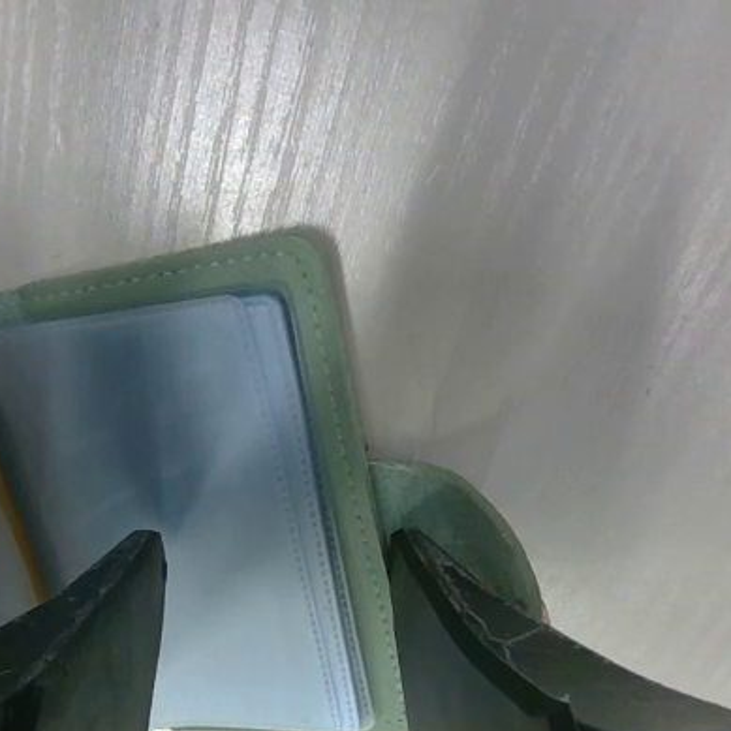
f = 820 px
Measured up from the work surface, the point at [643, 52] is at 0.0 cm.
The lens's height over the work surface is 12.7 cm.
